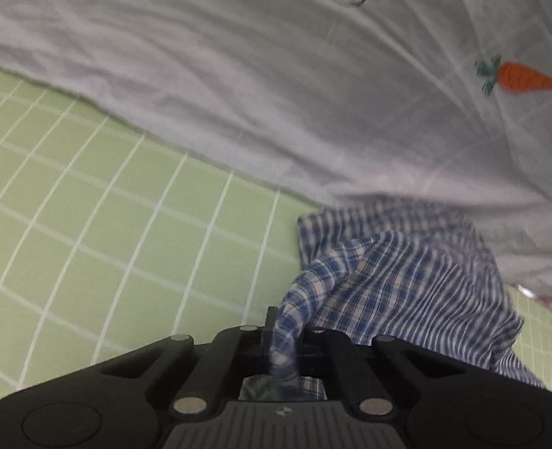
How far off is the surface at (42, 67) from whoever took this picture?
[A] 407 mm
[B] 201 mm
B
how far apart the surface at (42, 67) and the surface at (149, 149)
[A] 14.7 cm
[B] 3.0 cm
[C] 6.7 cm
A
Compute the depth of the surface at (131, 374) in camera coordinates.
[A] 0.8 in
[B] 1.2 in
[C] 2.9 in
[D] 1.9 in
C
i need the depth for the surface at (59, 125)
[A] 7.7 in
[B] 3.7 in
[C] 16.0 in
A
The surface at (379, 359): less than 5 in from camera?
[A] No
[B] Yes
B
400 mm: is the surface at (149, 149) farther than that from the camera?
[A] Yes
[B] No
B
